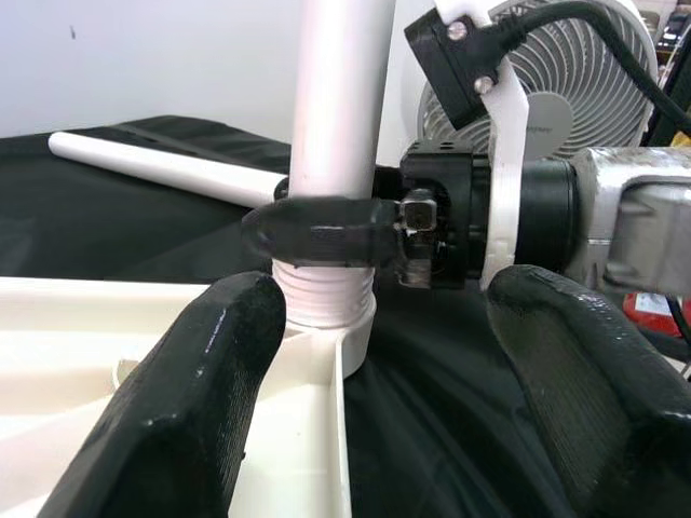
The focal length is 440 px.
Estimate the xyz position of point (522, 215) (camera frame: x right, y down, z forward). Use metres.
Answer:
(0.062, -0.016, 0.158)

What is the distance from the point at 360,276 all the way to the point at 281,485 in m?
0.084

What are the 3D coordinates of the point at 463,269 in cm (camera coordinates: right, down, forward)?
(4.3, 0.4, 16.8)

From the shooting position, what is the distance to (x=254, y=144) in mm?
473

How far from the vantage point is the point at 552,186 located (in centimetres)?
15.9

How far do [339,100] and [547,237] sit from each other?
9.1cm

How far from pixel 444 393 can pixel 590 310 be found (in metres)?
0.140

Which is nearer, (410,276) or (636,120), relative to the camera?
(410,276)

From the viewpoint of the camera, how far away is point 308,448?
0.168 metres

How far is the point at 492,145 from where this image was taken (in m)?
0.160

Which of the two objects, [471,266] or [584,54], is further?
[584,54]

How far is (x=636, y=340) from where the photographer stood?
0.065 m

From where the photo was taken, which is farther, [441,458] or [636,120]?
[636,120]

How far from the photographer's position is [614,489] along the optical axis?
61mm

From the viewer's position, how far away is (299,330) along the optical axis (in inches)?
7.35

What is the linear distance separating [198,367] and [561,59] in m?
0.450

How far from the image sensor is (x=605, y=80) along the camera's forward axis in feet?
1.303

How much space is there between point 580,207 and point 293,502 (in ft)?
0.474

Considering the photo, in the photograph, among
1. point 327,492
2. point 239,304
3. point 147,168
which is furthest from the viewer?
point 147,168

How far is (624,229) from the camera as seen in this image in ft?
0.494

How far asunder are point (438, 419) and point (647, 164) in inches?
4.98

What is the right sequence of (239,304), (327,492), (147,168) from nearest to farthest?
(239,304), (327,492), (147,168)

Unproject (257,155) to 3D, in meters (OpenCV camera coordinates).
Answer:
(-0.094, -0.104, 0.439)
